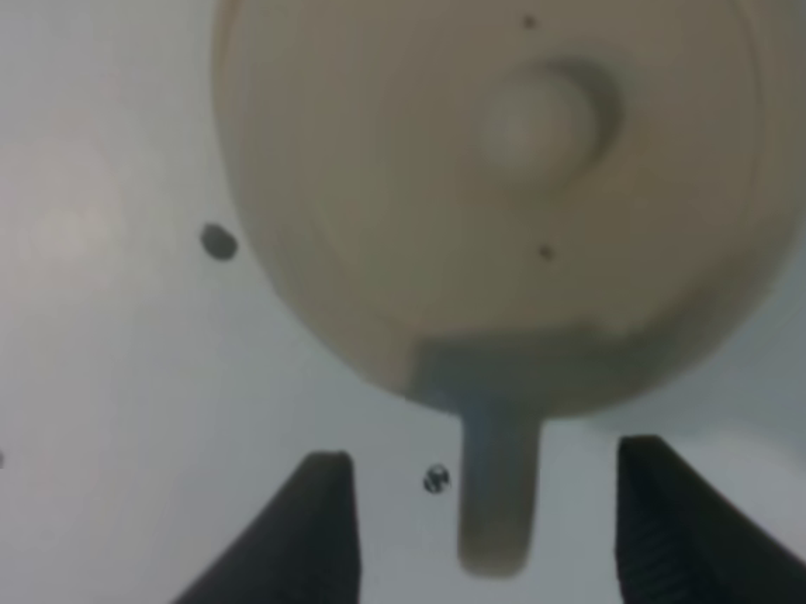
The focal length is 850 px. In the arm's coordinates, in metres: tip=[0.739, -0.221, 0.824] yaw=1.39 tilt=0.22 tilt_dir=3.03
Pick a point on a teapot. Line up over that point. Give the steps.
Teapot: pixel (508, 140)
Spot straight below the gripper: (459, 347)
Gap right in the image ≈ 0.010 m
Gap up in the image ≈ 0.046 m
Image right, in the arm's axes = (cos(yaw), sin(yaw)) = (cos(1.39), sin(1.39)) = (0.180, 0.984)
Image up, in the arm's axes = (-sin(yaw), cos(yaw)) = (-0.984, 0.180)
Move = gap right × image right + gap up × image up = 0.010 × (0.180, 0.984) + 0.046 × (-0.984, 0.180) = (-0.043, 0.018) m
Target = tip + move = (0.739, -0.221) + (-0.043, 0.018) = (0.696, -0.203) m
Length of the move = √((-0.043)² + 0.018²) = 0.047 m
Already lined up (within 0.02 m)? 0.047 ≥ 0.02, so no
